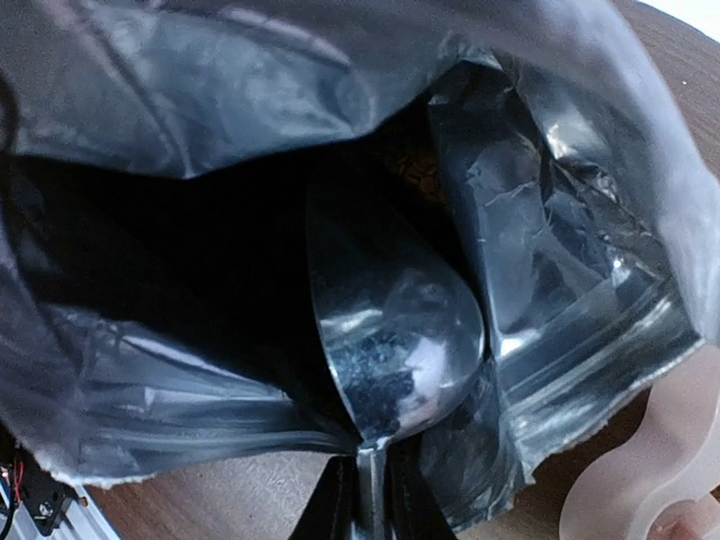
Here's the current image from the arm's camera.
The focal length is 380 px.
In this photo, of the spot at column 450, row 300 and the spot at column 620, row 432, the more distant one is the spot at column 620, row 432.
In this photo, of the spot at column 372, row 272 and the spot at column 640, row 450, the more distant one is the spot at column 640, row 450.
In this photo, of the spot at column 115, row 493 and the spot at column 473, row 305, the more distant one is the spot at column 115, row 493.
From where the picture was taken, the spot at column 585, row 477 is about 0.158 m away.
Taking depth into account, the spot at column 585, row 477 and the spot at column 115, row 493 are 0.305 m apart.
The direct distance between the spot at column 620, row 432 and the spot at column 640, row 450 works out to 0.021 m.
